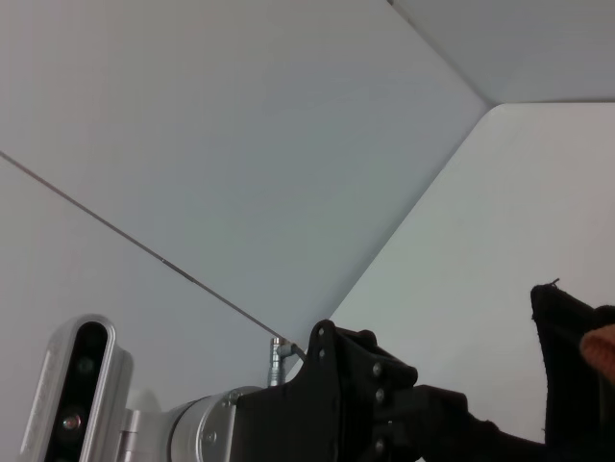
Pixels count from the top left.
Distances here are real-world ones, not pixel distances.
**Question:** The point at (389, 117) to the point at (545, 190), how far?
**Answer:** My estimate is 0.218 metres.

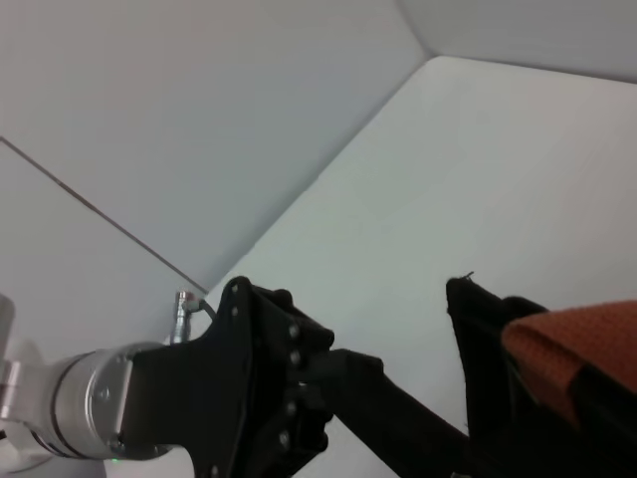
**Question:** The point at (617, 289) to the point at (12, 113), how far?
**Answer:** My estimate is 0.521 metres.

